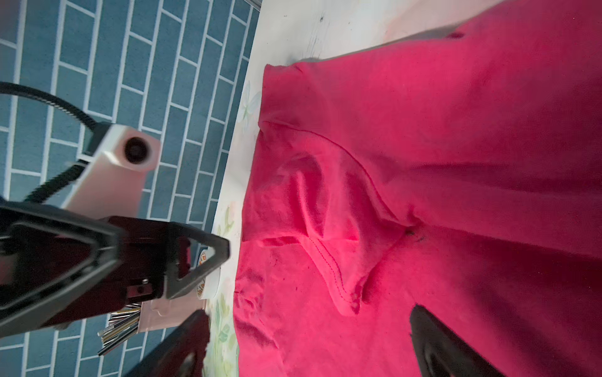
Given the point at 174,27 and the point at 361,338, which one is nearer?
the point at 361,338

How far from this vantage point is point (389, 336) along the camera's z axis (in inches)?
5.15

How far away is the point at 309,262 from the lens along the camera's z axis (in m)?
0.199

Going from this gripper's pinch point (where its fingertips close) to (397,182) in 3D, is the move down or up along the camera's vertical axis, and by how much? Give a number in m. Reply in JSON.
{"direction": "up", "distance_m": 0.058}

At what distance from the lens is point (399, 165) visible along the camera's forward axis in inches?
5.23

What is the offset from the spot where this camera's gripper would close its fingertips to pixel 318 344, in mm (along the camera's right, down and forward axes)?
(11, 64, 80)

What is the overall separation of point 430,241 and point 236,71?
21.85 inches

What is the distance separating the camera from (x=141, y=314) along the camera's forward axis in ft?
1.301

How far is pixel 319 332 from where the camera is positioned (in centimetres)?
17.6

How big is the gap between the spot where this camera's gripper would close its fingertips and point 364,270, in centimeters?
4.8

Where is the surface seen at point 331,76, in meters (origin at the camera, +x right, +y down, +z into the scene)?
(0.024, -0.105, 0.199)

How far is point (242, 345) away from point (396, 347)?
0.702 ft

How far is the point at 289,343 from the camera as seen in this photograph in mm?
203

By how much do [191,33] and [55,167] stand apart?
0.357 meters

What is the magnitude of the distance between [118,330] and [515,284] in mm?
568

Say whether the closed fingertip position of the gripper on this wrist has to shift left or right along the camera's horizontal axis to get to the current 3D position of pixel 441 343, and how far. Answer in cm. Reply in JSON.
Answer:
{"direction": "right", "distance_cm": 4.6}

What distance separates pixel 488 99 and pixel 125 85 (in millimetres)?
569

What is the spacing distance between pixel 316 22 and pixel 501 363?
1.063 feet

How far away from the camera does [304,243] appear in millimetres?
191

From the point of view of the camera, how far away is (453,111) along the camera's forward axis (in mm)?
114

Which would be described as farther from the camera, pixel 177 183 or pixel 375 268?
pixel 177 183

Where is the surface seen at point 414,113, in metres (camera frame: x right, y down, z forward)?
(0.067, -0.048, 0.131)

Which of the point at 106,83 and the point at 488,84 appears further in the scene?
the point at 106,83

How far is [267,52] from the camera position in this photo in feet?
1.245

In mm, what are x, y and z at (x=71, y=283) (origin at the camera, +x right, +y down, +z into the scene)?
(-130, 45, 116)

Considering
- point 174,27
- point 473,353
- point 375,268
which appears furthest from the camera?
point 174,27

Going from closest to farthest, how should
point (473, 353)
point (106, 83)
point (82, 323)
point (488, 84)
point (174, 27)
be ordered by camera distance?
point (473, 353) < point (488, 84) < point (106, 83) < point (174, 27) < point (82, 323)
